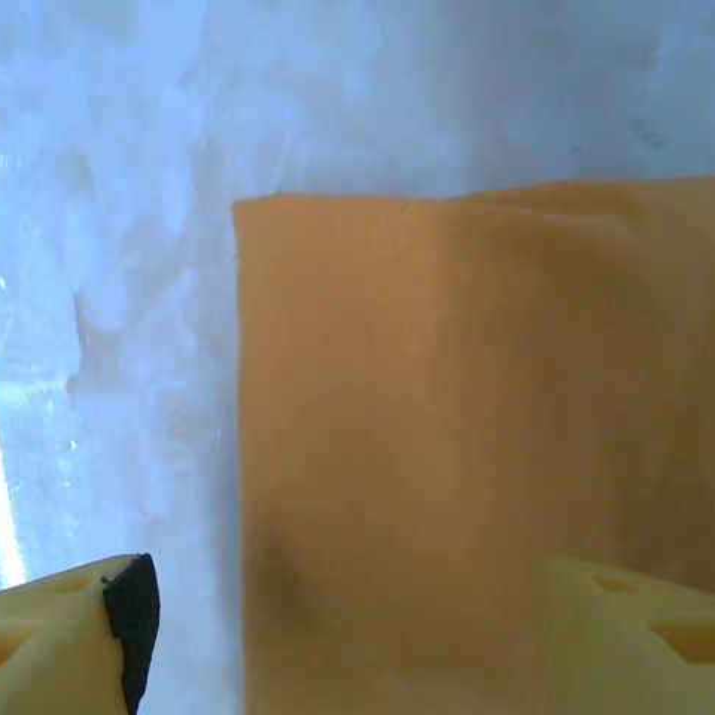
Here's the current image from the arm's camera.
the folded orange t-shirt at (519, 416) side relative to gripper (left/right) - Right.
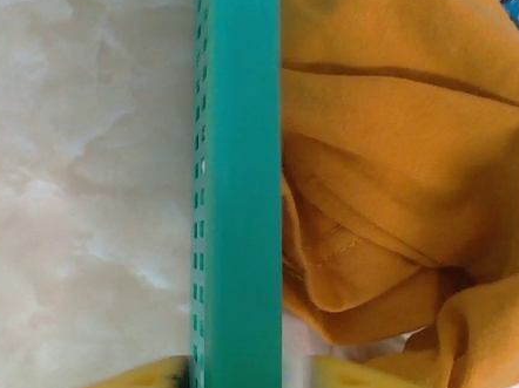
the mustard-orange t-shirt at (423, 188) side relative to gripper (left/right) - Right.
